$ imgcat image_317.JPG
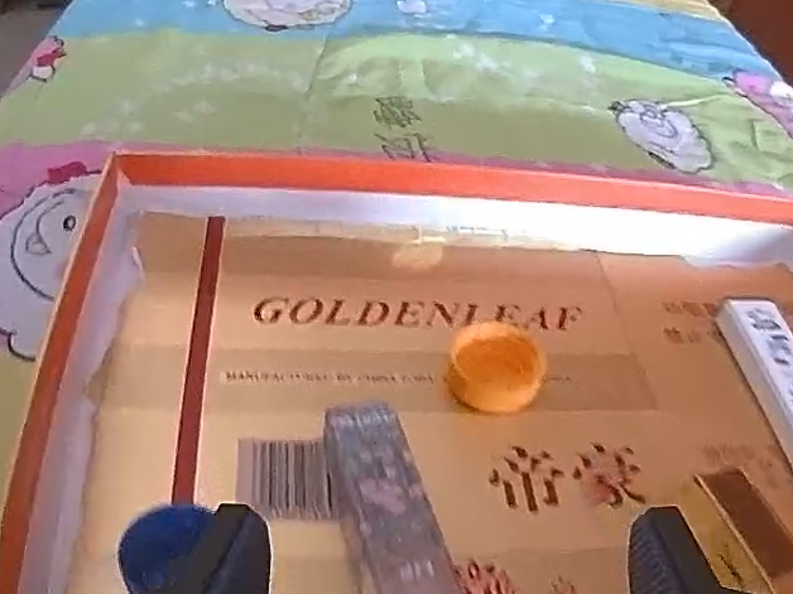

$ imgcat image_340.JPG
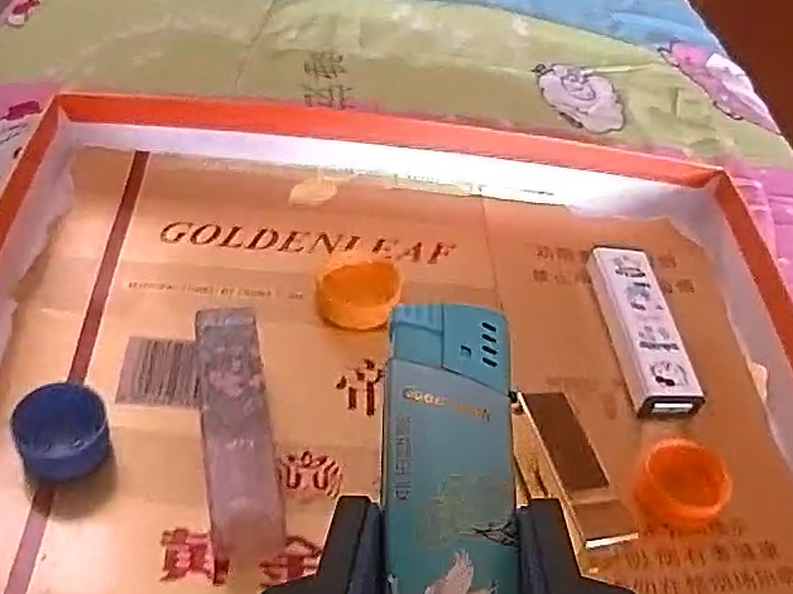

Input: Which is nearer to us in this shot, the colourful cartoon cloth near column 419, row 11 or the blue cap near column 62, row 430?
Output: The blue cap.
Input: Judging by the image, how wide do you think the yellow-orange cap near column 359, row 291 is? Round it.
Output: Around 3 cm.
